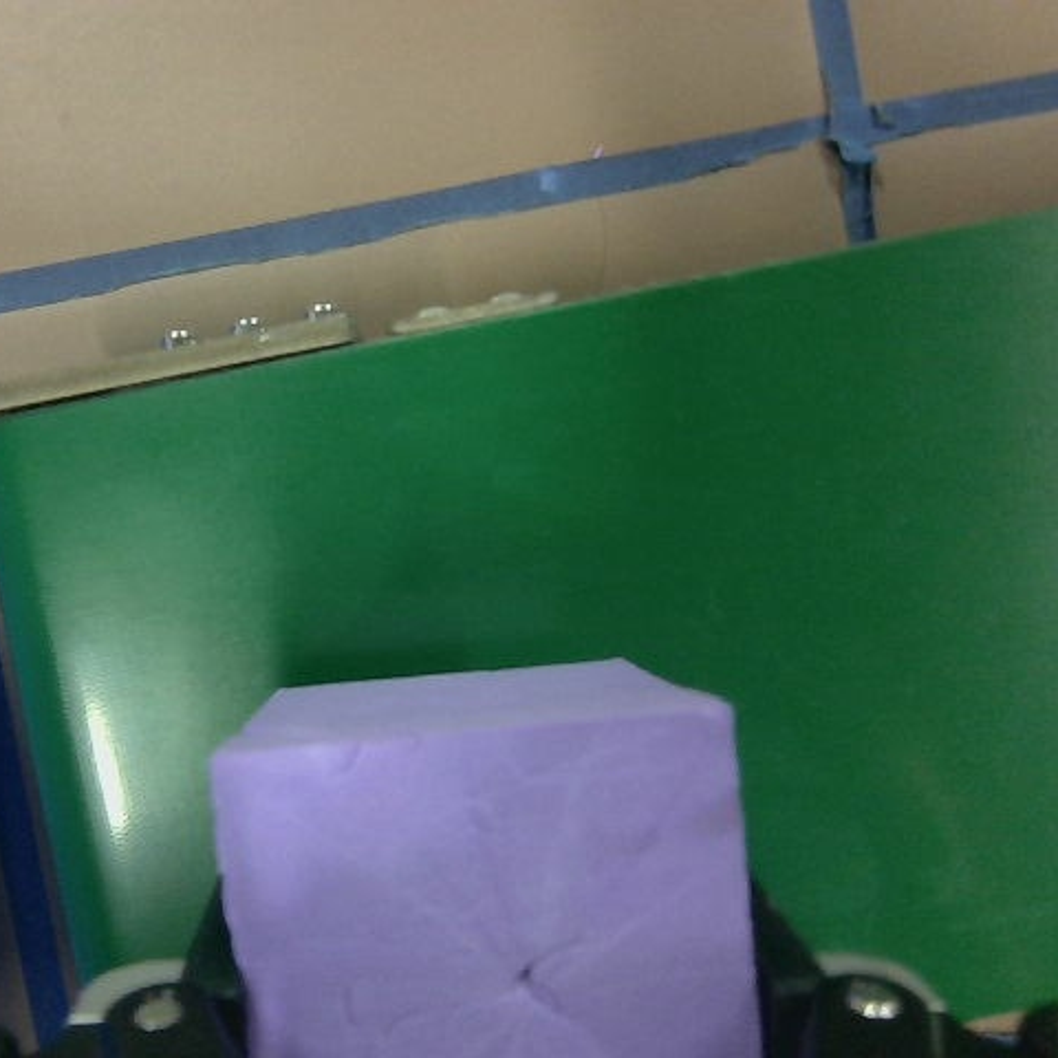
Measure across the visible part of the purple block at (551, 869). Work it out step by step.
Actual span ~ 6.5 cm
Edges: (223, 895), (746, 854)
Apparent span = sqrt((746 - 223)**2 + (895 - 854)**2) = 525 px
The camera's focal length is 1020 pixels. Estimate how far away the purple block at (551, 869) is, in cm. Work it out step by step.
Distance = focal length * actual span / apparent span = 1020 * 6.5 / 525 = 12.6 cm
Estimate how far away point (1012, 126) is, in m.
0.256
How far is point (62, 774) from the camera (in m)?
0.191
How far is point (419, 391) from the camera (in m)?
0.189
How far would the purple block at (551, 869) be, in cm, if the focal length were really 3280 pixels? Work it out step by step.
Distance = focal length * actual span / apparent span = 3280 * 6.5 / 525 = 40.6 cm
